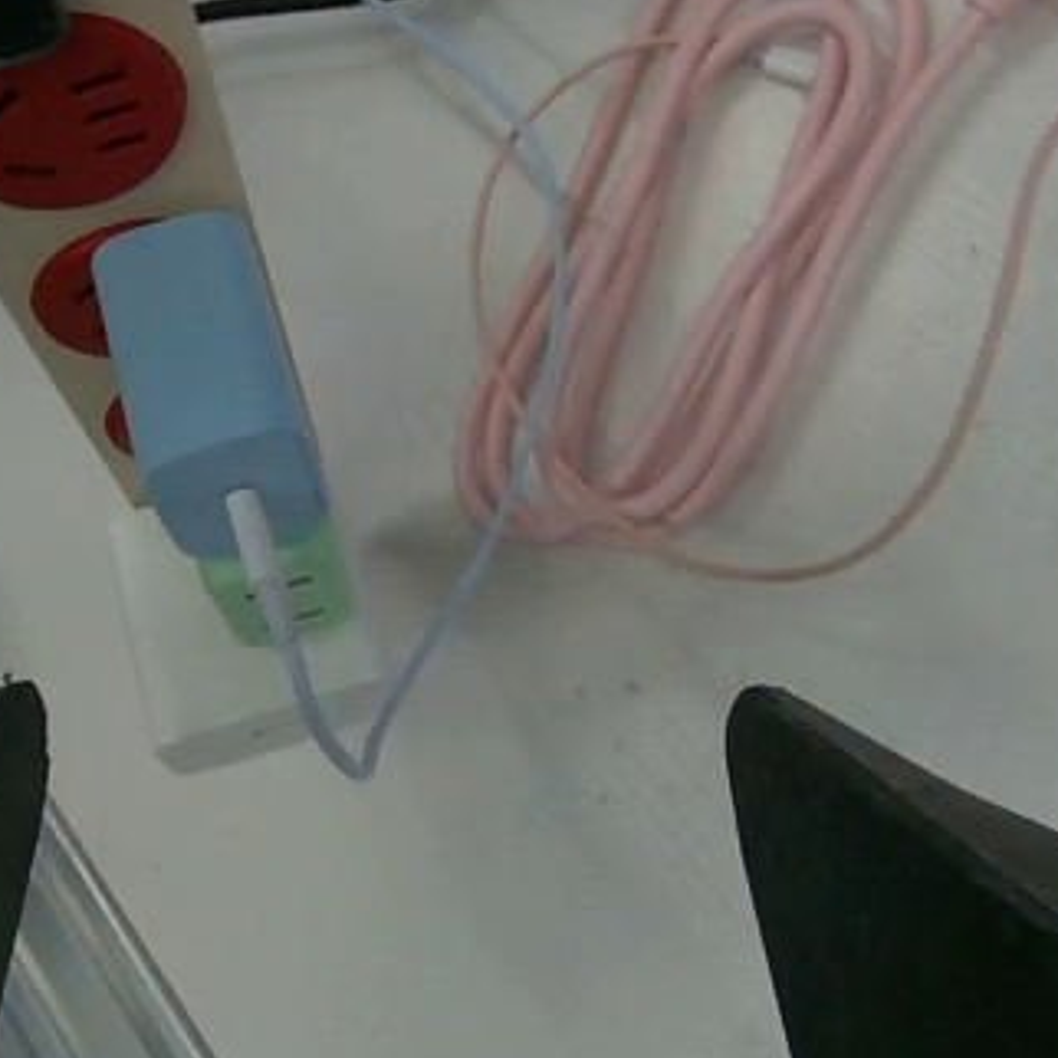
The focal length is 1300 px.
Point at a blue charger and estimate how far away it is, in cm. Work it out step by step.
Location: (215, 409)
Opposite edges: (167, 223), (234, 487)
Apparent size = √((234 − 167)² + (487 − 223)²) = 272 px
Real size ≈ 4.3 cm
Depth = focal length × real size ÷ apparent size = 1300 × 4.3 ÷ 272 = 20.6 cm
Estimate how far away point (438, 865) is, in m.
0.383
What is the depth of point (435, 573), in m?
0.391
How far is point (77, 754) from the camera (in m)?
0.460
